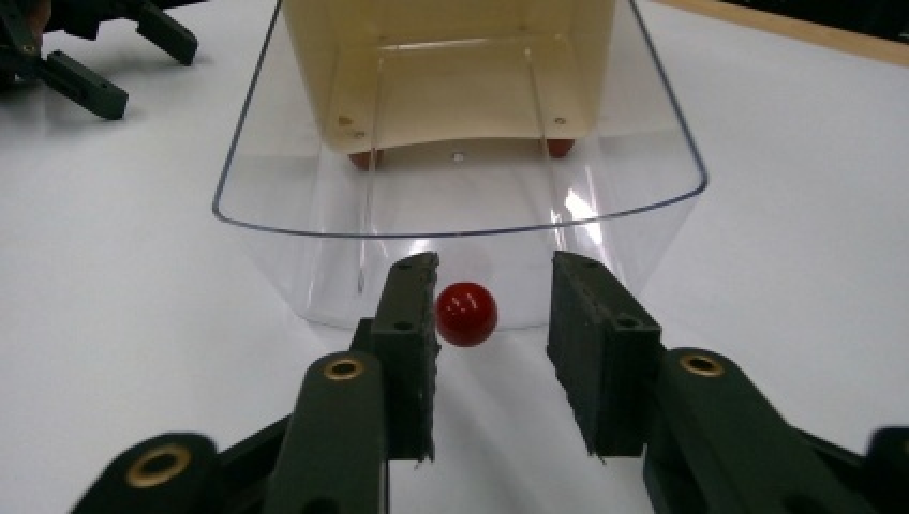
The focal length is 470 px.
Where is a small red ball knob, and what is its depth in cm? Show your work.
Pixel: (466, 315)
Endpoints: (467, 281), (467, 345)
Size in pixels = 345 - 281 = 64 px
True size ≈ 1.6 cm
Depth = focal length * true size / size in pixels = 470 * 1.6 / 64 = 11.8 cm
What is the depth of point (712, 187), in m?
0.206
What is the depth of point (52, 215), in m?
0.220
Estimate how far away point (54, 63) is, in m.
0.263
